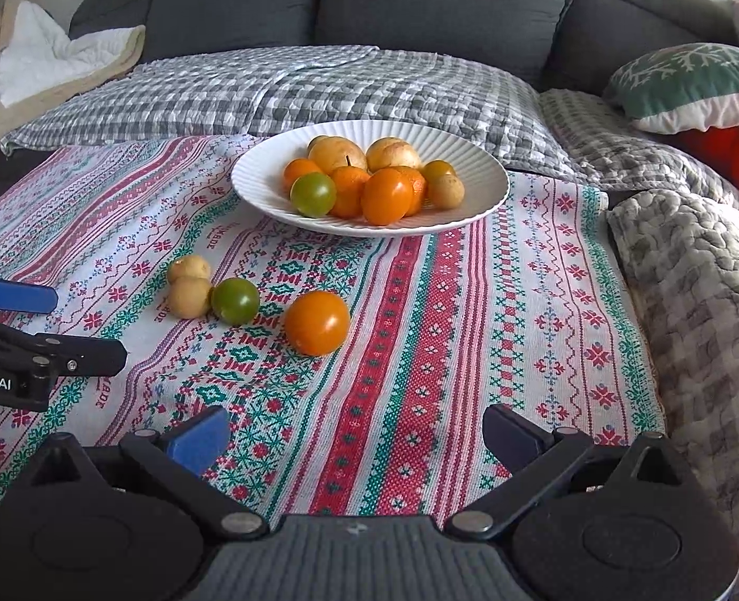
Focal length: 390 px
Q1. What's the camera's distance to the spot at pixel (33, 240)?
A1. 0.280 metres, roughly.

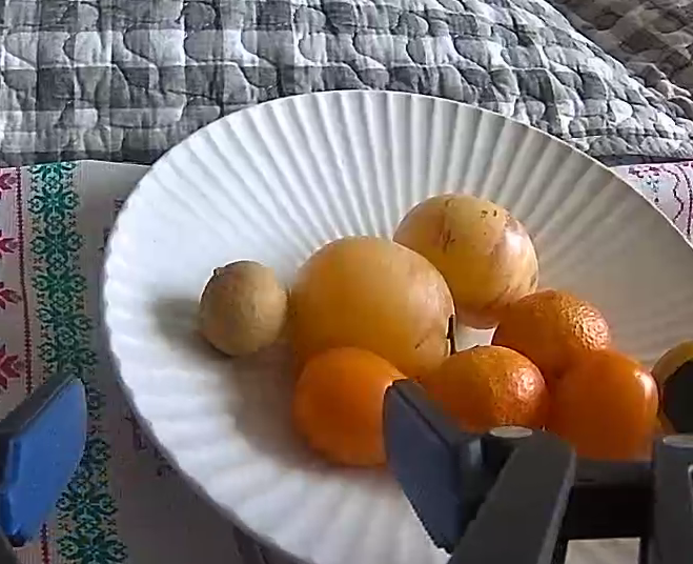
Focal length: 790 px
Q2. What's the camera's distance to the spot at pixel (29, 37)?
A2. 0.284 metres, roughly.

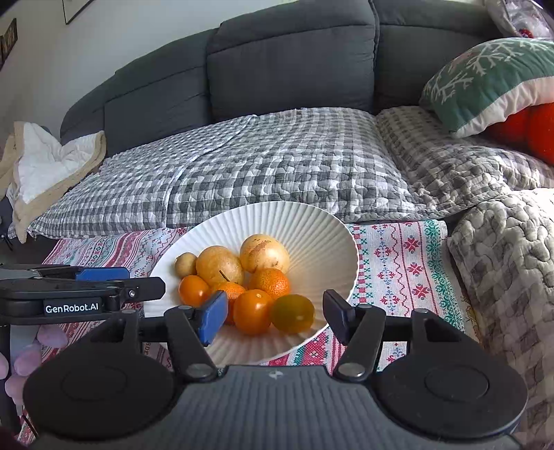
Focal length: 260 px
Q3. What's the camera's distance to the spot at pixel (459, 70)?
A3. 0.268 metres, roughly.

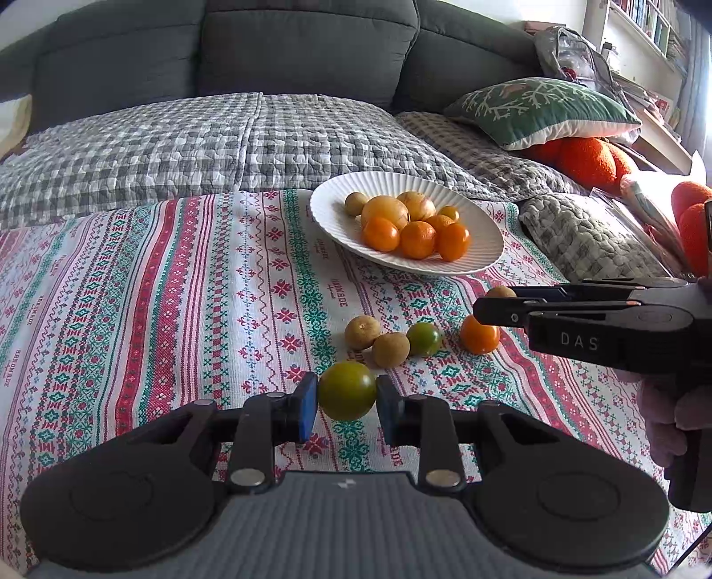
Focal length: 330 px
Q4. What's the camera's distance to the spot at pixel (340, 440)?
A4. 0.190 metres, roughly.

